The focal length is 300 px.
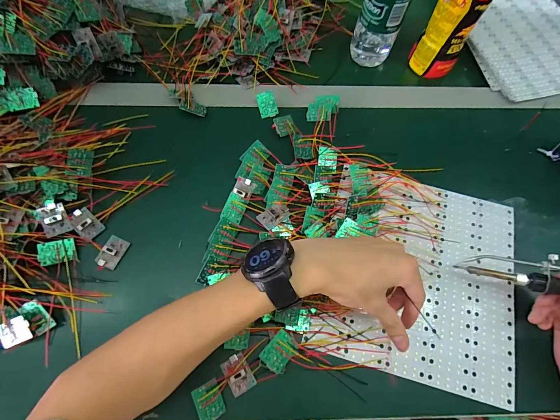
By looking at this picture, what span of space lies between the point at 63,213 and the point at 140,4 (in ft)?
1.353

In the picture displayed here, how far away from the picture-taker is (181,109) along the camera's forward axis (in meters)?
0.427

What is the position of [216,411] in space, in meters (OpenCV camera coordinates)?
(-0.063, 0.202, 0.305)

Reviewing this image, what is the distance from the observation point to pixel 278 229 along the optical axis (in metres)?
0.371

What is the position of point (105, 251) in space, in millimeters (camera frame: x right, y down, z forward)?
(-204, 48, 356)

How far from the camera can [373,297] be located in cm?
27.8

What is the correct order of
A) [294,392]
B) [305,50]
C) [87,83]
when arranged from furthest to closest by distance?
[305,50], [87,83], [294,392]

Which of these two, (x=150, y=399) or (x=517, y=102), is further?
(x=517, y=102)

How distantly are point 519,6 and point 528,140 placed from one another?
1.007 feet

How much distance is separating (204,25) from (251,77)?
0.431 ft

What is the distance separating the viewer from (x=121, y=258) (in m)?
0.363

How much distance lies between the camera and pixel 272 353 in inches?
12.08

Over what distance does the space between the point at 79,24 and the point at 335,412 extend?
0.584 m

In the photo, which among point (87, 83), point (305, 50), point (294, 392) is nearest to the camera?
point (294, 392)

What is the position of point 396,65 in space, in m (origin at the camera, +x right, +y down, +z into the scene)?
(0.198, -0.245, 0.515)

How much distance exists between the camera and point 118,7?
0.499 m

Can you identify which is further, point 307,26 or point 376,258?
point 307,26

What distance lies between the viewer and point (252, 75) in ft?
1.551

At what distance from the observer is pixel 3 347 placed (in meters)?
0.322

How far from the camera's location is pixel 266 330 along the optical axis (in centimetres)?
33.4

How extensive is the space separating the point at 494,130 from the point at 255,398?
48.7cm

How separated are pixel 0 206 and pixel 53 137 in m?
0.109

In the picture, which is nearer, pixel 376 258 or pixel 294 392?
pixel 376 258
